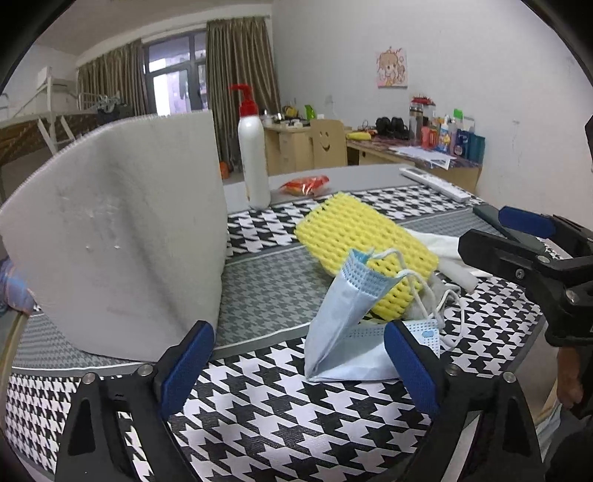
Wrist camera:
(1) Camera-to-white foam box at (122, 237) range (inches)? Use a full sentence.
Solution: The photo places the white foam box at (122, 237) at a depth of 3.1 inches.
(2) Is the blue face mask at (345, 319) farther from the camera than the spot at (454, 174), or is it the other way around? Use a full sentence.
Solution: Looking at the blue face mask at (345, 319) and the spot at (454, 174), the one further back is the spot at (454, 174).
(3) Is distance camera to the spot at (388, 106) smaller than 100 inches? Write 1 for yes and 0 for no.
Solution: 1
